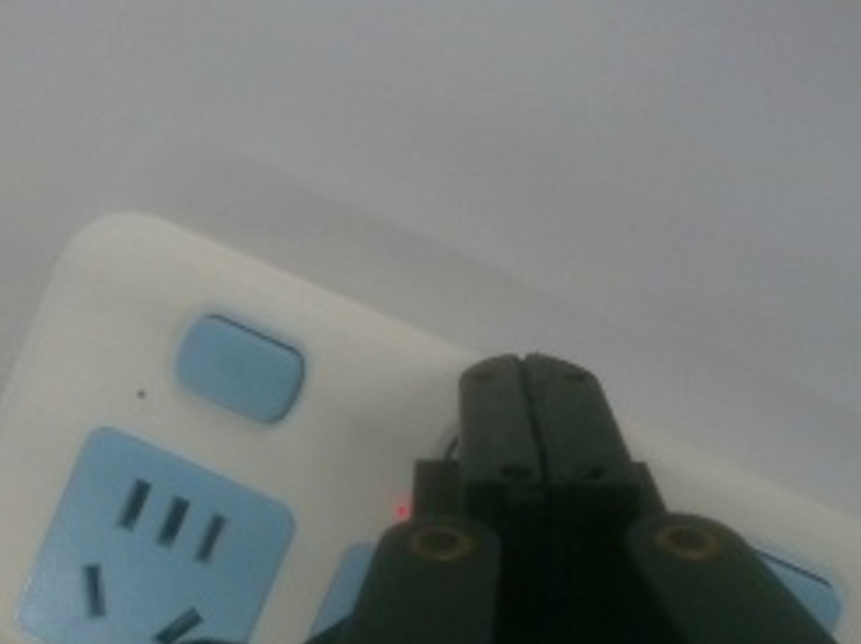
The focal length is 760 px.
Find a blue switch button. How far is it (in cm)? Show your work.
Position in the image: (239, 369)
Opposite edges: (184, 344), (299, 395)
Size in the image = √((299 - 184)² + (395 - 344)²) = 126 px
Actual size ≈ 1.9 cm
Depth = focal length × actual size / size in the image = 760 × 1.9 / 126 = 11.5 cm
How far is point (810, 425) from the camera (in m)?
0.14
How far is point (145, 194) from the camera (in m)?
0.14
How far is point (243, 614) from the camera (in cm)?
11.2
